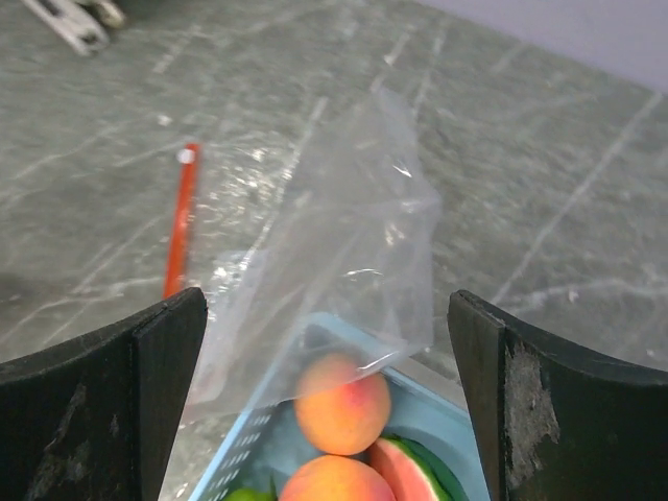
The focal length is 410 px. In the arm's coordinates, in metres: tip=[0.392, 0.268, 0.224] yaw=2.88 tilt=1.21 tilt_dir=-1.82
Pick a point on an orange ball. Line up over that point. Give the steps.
Orange ball: at (341, 420)
Where the gripper would land: (344, 337)
Gap right in the picture ~ -0.003 m
Gap up in the picture ~ -0.052 m
Picture right, in the arm's axes = (cos(yaw), sin(yaw)) = (cos(2.88), sin(2.88)) = (-0.966, 0.259)
Picture up, in the arm's axes = (-sin(yaw), cos(yaw)) = (-0.259, -0.966)
Move = gap right * picture right + gap up * picture up = -0.003 * (-0.966, 0.259) + (-0.052) * (-0.259, -0.966) = (0.016, 0.049) m
Target = tip + move = (0.392, 0.268) + (0.016, 0.049) = (0.408, 0.317) m
Length of the move = sqrt(0.016**2 + 0.049**2) = 0.052 m
Lined up already (within 0.02 m)? 0.052 >= 0.02, so no
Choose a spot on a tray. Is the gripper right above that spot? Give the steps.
Tray: at (263, 448)
Where the gripper would land: (344, 337)
Gap right in the picture ~ -0.068 m
Gap up in the picture ~ -0.079 m
Picture right, in the arm's axes = (cos(yaw), sin(yaw)) = (cos(2.88), sin(2.88)) = (-0.966, 0.259)
Picture up, in the arm's axes = (-sin(yaw), cos(yaw)) = (-0.259, -0.966)
Move = gap right * picture right + gap up * picture up = -0.068 * (-0.966, 0.259) + (-0.079) * (-0.259, -0.966) = (0.086, 0.059) m
Target = tip + move = (0.392, 0.268) + (0.086, 0.059) = (0.478, 0.327) m
Length of the move = sqrt(0.086**2 + 0.059**2) = 0.104 m
Lined up (within 0.02 m)? 0.104 >= 0.02, so no
